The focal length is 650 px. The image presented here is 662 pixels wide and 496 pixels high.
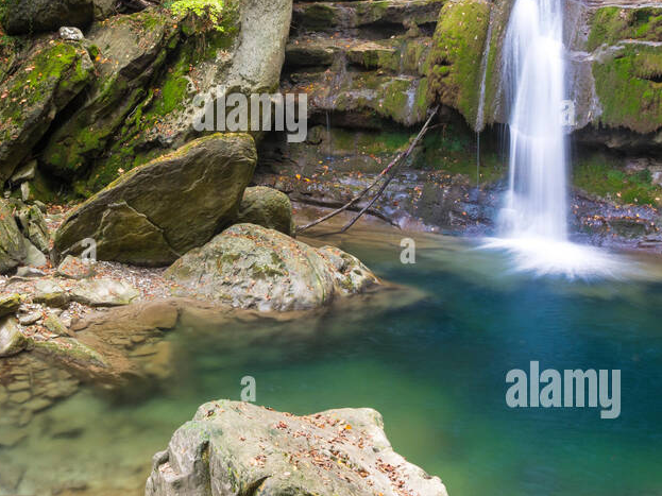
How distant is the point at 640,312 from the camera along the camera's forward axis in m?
10.1

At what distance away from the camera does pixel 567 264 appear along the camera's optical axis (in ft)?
39.8

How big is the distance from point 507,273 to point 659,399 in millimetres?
4150

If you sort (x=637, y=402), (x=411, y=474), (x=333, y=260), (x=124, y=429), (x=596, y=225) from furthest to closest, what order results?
(x=596, y=225) > (x=333, y=260) > (x=637, y=402) > (x=124, y=429) > (x=411, y=474)

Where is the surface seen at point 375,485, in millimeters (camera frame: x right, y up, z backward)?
(248, -1476, -4426)

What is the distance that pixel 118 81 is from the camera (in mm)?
11634

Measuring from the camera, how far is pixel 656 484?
6.11 metres

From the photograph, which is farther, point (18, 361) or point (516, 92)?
point (516, 92)

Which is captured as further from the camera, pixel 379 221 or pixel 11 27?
pixel 379 221

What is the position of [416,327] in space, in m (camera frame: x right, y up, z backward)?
(1.10, -1.03, -9.29)

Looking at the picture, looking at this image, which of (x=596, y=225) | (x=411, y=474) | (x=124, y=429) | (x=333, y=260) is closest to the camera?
(x=411, y=474)

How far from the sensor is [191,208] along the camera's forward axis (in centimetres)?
979

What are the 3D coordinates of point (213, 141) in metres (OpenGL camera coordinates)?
(-1.83, 1.64, -9.70)

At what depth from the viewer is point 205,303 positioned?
9134mm

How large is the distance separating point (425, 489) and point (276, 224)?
22.4 feet

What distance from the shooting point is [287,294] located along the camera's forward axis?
369 inches

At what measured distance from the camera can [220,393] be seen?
22.8 feet

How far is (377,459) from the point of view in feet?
16.3

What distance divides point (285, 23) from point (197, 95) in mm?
2934

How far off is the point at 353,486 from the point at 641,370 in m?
5.50

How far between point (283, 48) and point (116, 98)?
13.2ft

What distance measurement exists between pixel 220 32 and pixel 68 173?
434 centimetres

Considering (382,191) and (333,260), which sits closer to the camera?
(333,260)
